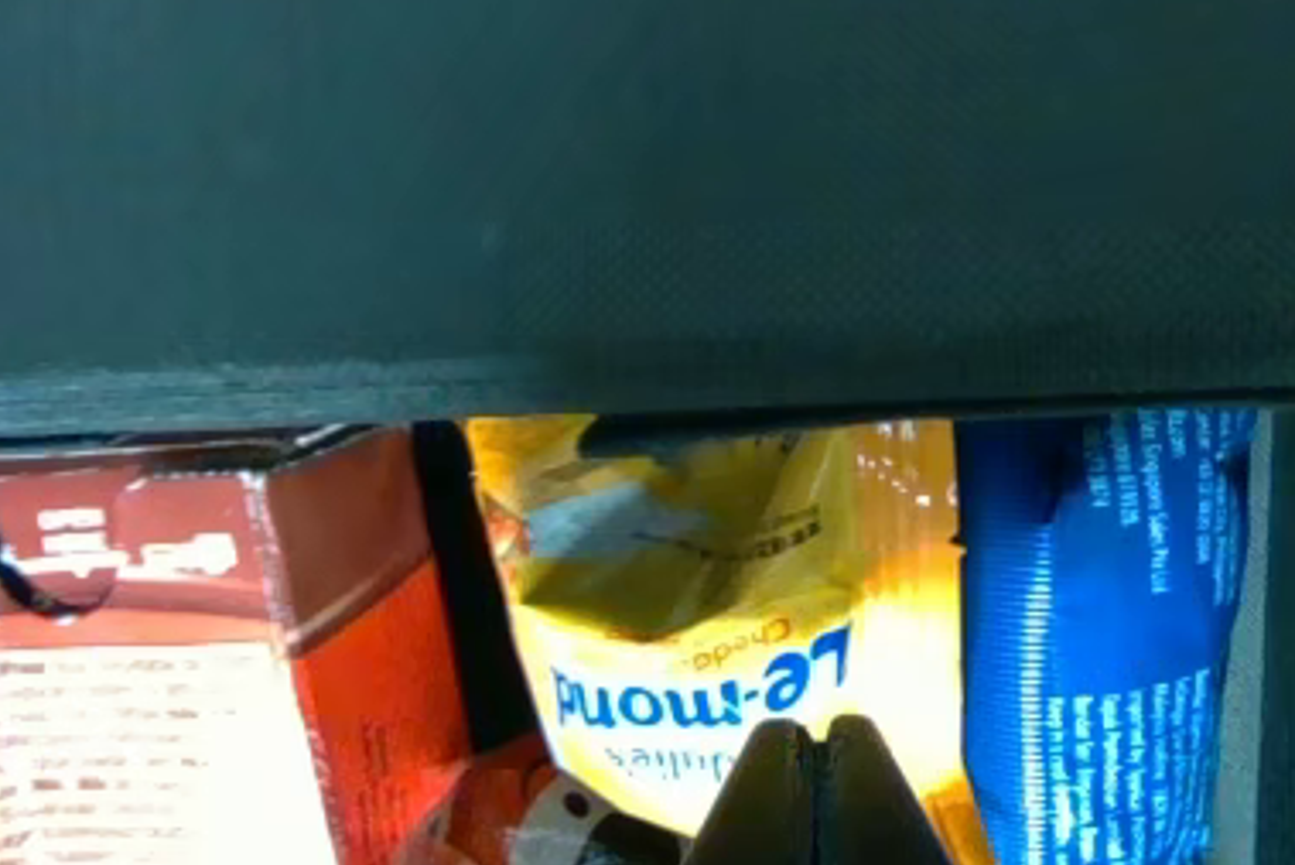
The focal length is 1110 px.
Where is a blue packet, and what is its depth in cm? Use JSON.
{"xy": [1101, 497], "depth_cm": 12.4}
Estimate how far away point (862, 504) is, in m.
0.112
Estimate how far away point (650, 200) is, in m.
0.090
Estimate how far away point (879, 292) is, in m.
0.085
